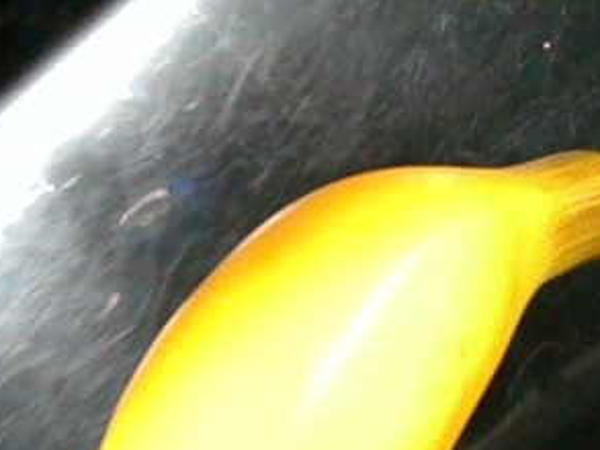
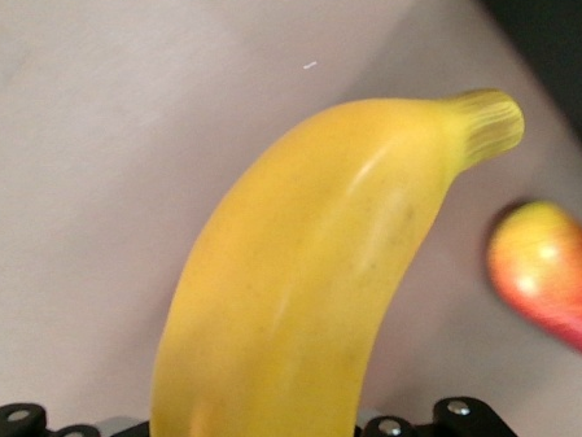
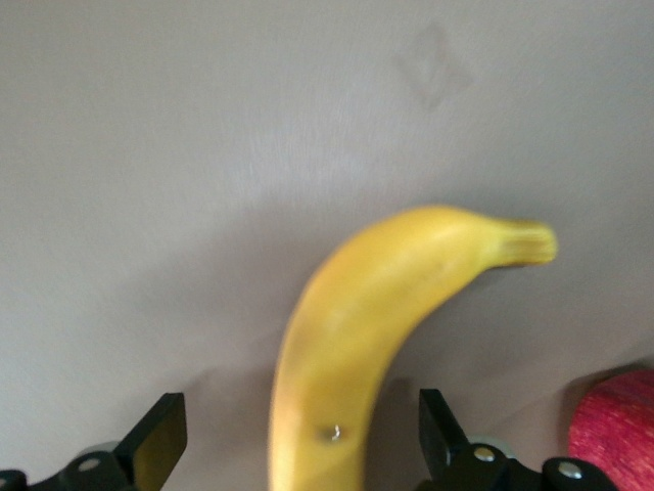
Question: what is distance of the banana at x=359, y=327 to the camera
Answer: 12.8 centimetres

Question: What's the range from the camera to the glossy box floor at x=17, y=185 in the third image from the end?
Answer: 15.2 centimetres

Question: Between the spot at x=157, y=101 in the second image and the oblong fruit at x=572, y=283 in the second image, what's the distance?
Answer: 24.2 centimetres

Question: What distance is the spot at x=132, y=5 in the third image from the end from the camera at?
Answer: 15.2 centimetres

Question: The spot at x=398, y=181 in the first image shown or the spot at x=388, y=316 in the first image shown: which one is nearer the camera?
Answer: the spot at x=388, y=316 in the first image shown

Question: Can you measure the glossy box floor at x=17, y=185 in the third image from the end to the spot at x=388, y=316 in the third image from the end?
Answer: 8.6 centimetres

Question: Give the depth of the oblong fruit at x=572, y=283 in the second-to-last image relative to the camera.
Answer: 27.1 centimetres

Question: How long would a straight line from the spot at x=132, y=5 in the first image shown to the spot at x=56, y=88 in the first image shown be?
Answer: 2.1 centimetres

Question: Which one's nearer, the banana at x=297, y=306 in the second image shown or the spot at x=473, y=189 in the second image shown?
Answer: the banana at x=297, y=306 in the second image shown

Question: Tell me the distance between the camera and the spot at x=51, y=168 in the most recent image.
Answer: 16.0 centimetres

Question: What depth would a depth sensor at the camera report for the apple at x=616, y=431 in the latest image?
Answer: 14.1 centimetres

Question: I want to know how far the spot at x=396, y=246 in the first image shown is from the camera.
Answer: 10.5 centimetres

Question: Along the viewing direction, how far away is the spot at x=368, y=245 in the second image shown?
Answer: 10.1 centimetres

